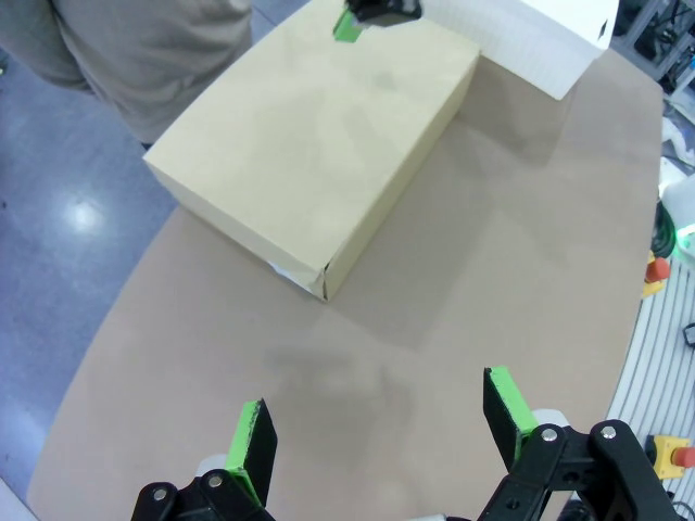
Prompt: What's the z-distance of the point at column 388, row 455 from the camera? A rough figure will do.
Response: 39cm

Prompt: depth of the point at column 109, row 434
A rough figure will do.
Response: 37cm

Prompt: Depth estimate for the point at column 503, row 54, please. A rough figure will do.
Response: 52cm

